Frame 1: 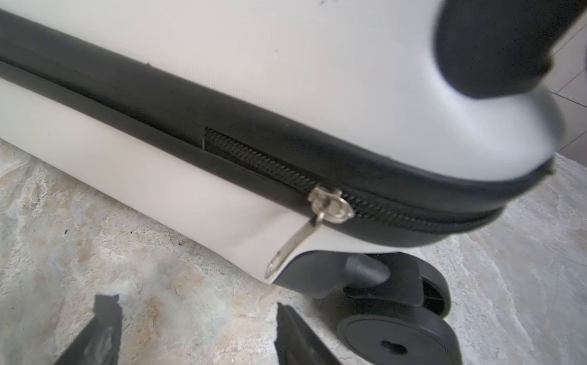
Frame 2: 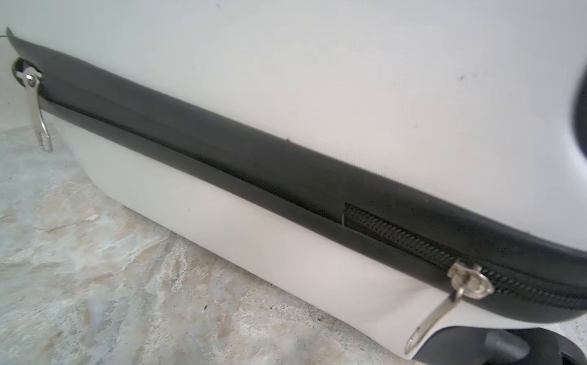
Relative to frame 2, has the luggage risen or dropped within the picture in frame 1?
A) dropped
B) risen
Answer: B) risen
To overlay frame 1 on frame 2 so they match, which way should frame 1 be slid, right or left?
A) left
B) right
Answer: B) right
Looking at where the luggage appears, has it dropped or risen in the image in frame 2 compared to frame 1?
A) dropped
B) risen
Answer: A) dropped
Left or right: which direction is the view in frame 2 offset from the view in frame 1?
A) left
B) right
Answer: A) left
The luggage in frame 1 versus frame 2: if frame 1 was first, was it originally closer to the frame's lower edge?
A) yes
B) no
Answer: B) no
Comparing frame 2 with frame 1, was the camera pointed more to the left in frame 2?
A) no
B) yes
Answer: B) yes
